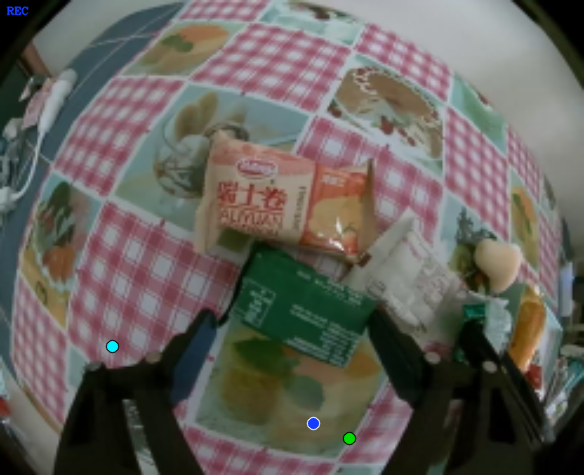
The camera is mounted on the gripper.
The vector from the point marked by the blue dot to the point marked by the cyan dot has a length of 153 millimeters.
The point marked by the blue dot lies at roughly 122 millimeters from the camera.
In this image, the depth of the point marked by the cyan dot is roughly 113 millimeters.
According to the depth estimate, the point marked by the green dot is 122 millimeters from the camera.
